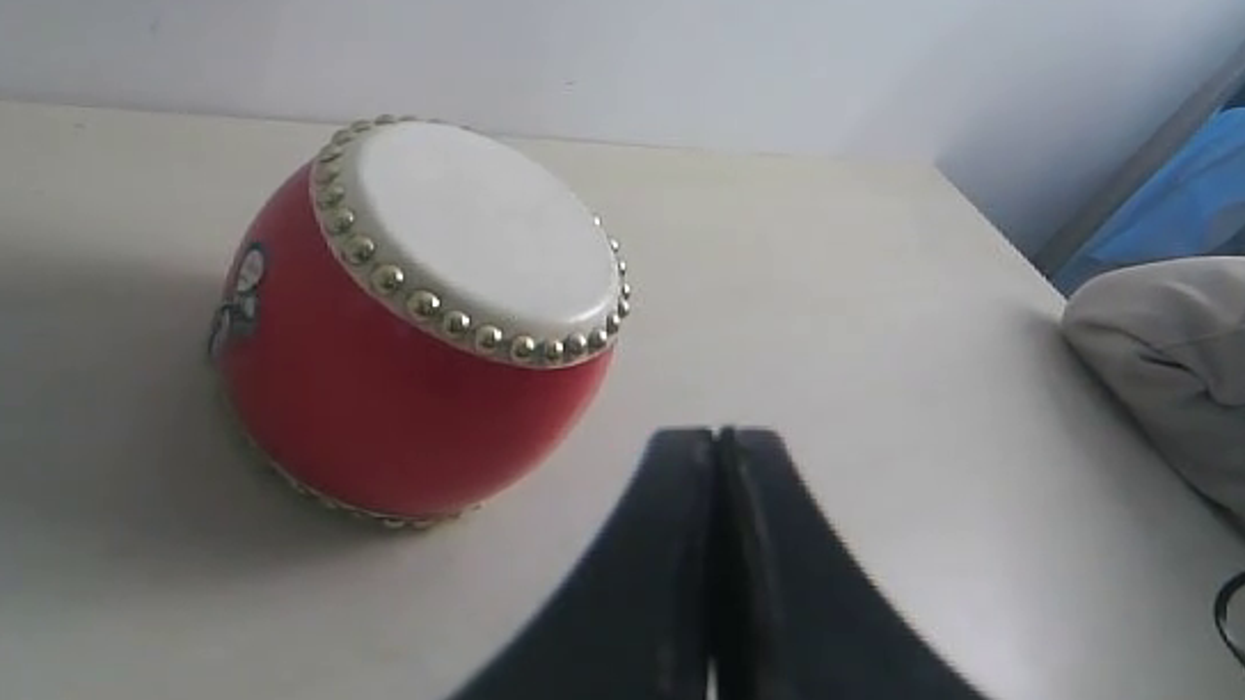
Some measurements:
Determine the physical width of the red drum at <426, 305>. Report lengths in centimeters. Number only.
14.7
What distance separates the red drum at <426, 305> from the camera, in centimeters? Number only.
36.3
